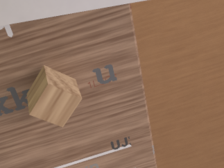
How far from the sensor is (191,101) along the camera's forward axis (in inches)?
62.80

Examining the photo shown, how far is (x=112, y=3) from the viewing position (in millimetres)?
293

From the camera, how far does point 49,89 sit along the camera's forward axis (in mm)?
284

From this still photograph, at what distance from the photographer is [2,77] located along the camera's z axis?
0.996 feet

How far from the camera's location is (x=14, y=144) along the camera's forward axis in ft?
1.12

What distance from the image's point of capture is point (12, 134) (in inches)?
13.19

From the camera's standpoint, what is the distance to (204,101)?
161.2cm
